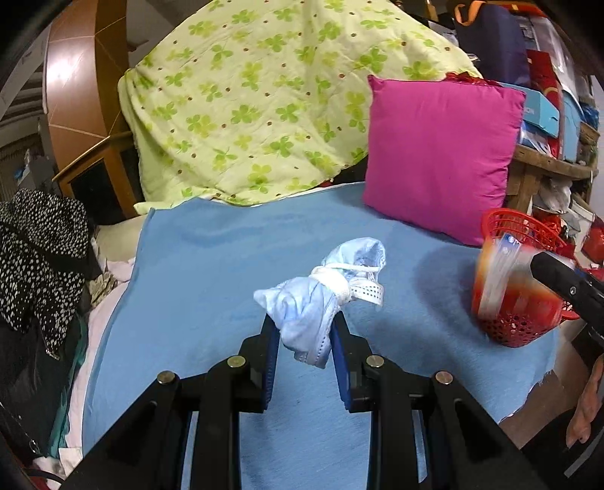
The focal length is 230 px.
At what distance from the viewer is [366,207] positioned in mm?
640

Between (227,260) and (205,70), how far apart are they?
0.888 metres

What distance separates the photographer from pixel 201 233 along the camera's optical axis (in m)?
0.614

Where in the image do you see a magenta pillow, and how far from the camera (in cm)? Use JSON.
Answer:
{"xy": [438, 150], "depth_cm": 36.8}

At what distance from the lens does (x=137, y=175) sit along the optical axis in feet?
2.830

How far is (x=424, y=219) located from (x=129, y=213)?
1107 mm

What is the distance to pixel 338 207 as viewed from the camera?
0.653 meters

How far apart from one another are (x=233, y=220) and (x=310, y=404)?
0.561 meters

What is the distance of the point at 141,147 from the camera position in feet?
2.607

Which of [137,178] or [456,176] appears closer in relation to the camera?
[456,176]

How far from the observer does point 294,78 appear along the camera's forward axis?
31.00 inches

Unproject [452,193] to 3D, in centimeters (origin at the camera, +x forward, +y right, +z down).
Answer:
(37.7, 29.9, -13.2)

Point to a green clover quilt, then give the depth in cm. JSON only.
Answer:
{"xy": [264, 94], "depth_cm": 81.4}

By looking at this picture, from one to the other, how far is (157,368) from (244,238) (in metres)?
0.385

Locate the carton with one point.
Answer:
(494,275)

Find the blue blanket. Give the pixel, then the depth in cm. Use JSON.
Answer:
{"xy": [211, 286], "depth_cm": 45.9}

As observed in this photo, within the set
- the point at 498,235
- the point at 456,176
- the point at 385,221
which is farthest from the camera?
the point at 385,221

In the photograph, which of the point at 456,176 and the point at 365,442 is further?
the point at 456,176

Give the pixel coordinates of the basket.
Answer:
(524, 331)

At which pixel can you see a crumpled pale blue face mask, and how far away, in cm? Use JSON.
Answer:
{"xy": [324, 286], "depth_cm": 10.6}

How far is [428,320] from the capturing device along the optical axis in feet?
1.019

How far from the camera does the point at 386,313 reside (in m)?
0.337

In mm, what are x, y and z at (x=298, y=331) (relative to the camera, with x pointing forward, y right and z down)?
(96, -1, 31)
